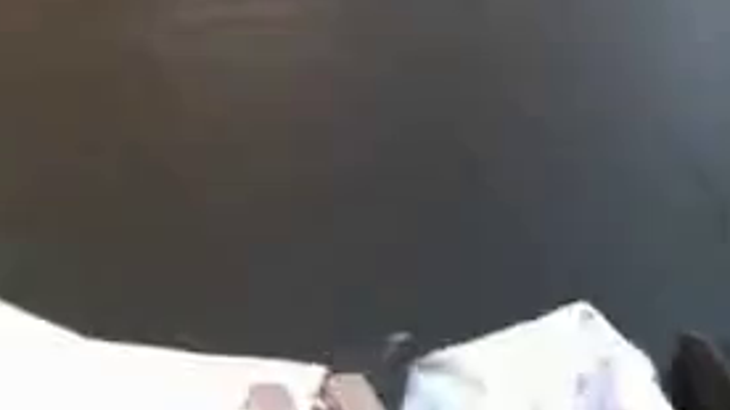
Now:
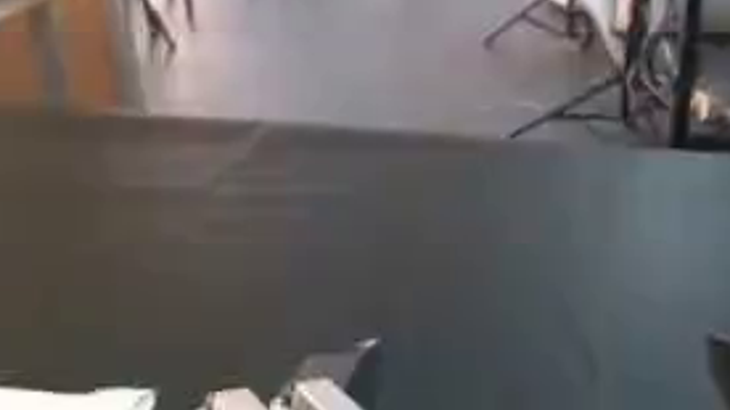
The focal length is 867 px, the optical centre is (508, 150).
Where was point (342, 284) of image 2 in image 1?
[369, 102]
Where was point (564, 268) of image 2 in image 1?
[675, 72]
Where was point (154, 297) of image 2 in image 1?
[114, 127]
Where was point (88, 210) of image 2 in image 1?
[34, 15]
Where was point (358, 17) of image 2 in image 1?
out of view
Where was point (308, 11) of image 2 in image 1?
out of view
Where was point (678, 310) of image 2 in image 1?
out of view
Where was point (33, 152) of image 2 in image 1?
out of view
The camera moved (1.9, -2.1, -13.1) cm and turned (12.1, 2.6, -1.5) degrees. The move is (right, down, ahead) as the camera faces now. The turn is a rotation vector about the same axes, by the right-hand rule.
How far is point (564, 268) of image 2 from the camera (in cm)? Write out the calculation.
Match in image 1: (675, 72)
Lens distortion: small
With the camera's turn undone = (675, 72) rotated by (-12.1, -2.6, 1.5) degrees = (635, 260)
Shift in x = 635 - 564 = 71 px
Pixels from centre = 635 - 508 = 127 px
Depth = (focal length * move right - pixels from centre * move ahead) / shift = (867 * 1.9 - 127 * (-13.1)) / 71 = (1647.3 - (-1663.7)) / 71 = 3311 / 71 = 46.6 cm
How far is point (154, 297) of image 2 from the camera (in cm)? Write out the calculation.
Match in image 1: (114, 127)
Lens distortion: small
With the camera's turn undone = (114, 127) rotated by (-12.1, -2.6, 1.5) degrees = (57, 302)
Shift in x = 57 - 154 = -97 px
Pixels from centre = 57 - 508 = -451 px
Depth = (focal length * move right - pixels from centre * move ahead) / shift = (867 * 1.9 - (-451) * (-13.1)) / (-97) = (1647.3 - 5908.1) / (-97) = -4260.8 / (-97) = 43.9 cm
